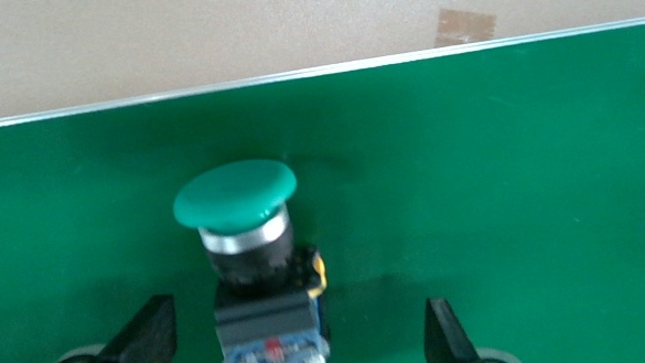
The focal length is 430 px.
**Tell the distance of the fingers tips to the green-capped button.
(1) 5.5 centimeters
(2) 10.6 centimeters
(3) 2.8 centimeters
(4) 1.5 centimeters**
1

